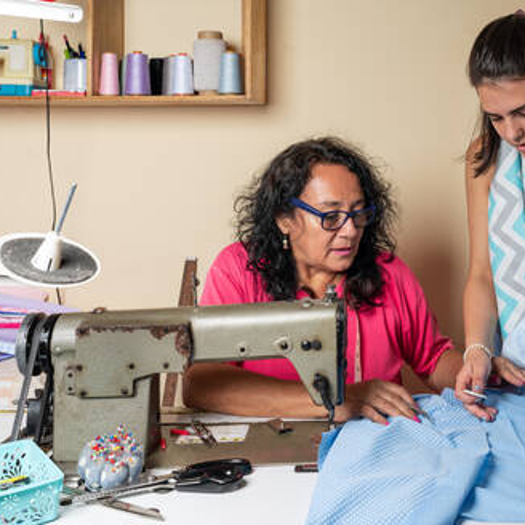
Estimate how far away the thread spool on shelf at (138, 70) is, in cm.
300.0
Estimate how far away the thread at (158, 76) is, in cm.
304.1
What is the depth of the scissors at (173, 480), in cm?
132.5
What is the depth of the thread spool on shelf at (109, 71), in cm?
300.0
